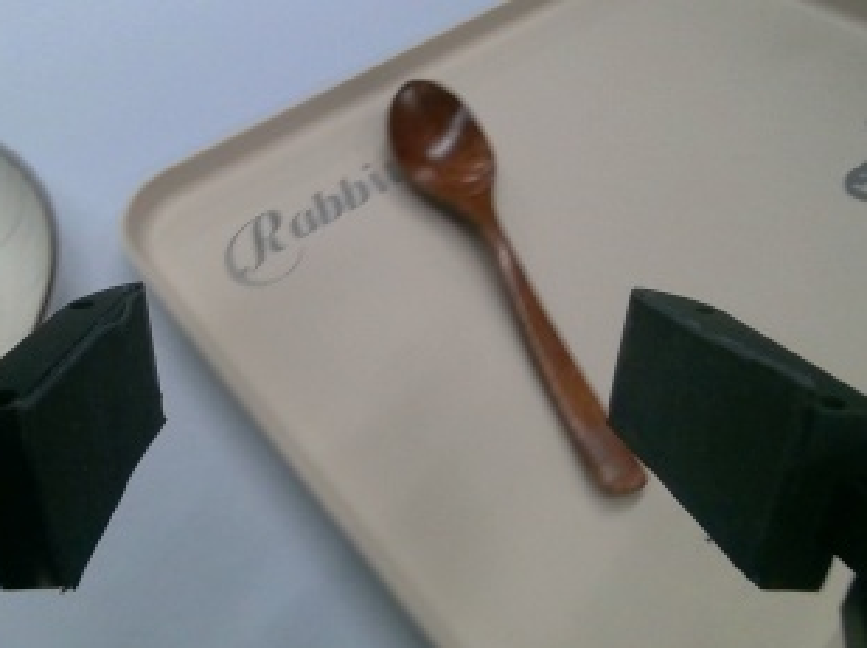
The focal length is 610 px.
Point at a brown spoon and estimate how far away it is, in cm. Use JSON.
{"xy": [439, 138], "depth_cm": 25.1}
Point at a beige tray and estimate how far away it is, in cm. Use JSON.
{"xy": [686, 116], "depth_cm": 27.7}
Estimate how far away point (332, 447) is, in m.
0.190
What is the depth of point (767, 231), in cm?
23.7
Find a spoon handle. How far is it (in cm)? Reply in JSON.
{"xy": [610, 464], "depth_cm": 18.3}
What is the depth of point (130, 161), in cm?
26.7
